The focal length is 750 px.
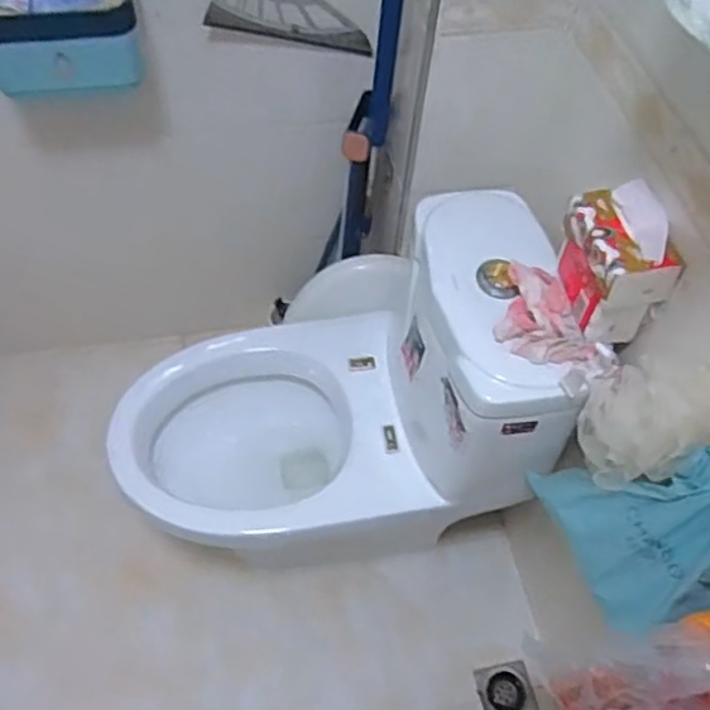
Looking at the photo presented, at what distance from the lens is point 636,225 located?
0.910m

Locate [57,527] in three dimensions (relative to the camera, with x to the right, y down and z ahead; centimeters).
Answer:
(-58.3, 33.8, 146.5)

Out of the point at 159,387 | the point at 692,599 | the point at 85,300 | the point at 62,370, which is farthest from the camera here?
the point at 85,300

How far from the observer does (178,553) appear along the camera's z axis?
146.2 centimetres

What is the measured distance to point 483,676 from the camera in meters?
1.454

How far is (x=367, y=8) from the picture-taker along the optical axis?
1.221m

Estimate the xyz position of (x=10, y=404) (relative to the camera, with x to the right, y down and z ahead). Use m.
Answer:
(-0.731, 0.106, 1.587)

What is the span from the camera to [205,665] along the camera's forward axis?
142.1cm

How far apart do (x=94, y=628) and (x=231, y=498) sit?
0.350 metres

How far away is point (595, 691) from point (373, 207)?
965mm

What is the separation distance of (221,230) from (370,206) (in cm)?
43.6

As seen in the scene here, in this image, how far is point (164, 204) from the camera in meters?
1.678

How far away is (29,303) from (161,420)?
0.573 metres

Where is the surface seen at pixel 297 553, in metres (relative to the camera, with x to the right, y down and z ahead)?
(-0.116, 0.403, 1.514)

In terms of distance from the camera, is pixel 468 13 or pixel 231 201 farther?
pixel 231 201

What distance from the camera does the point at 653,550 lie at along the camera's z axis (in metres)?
0.895

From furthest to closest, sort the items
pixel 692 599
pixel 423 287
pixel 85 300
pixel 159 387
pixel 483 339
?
1. pixel 85 300
2. pixel 159 387
3. pixel 423 287
4. pixel 483 339
5. pixel 692 599

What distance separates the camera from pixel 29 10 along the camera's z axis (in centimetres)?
101.9

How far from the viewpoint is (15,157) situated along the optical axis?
1.494 meters

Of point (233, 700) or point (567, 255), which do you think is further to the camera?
point (233, 700)

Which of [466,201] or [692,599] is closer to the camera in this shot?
[692,599]

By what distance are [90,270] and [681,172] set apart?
1297 mm

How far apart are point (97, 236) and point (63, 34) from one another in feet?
2.223
